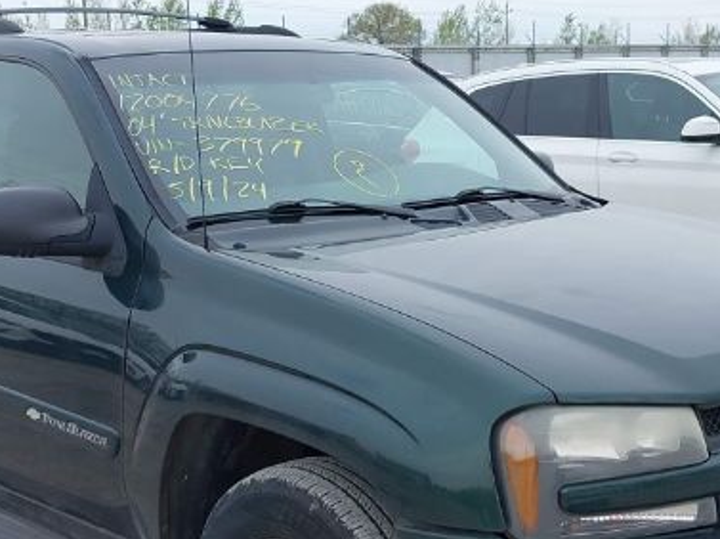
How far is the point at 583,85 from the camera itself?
31.9 ft

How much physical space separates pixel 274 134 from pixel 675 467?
1.70 m

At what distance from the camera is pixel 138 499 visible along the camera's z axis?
3.34m

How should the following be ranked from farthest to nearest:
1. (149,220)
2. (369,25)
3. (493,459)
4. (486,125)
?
(369,25) → (486,125) → (149,220) → (493,459)

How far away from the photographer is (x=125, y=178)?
3.50m

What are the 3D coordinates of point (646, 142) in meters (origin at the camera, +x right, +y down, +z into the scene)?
(2.07, -0.91, 9.34)

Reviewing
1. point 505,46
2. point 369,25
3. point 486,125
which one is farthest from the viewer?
point 369,25

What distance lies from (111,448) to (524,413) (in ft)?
4.26

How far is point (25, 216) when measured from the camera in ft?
10.6

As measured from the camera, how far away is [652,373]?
2.68 m

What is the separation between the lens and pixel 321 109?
3980mm

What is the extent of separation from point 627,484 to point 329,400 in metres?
0.67

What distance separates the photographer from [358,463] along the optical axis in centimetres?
273

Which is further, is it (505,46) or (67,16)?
(505,46)

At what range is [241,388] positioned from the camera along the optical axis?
298 cm

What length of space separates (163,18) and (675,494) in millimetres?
2859

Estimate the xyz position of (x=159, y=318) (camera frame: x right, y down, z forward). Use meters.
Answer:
(-0.51, 0.12, 3.26)

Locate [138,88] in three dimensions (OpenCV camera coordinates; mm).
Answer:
(-640, -518, 3760)

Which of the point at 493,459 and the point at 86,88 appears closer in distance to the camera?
the point at 493,459

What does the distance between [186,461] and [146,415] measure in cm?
16

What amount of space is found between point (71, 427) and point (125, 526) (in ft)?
1.04

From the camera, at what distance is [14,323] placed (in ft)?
12.1

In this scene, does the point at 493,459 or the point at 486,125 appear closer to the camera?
the point at 493,459
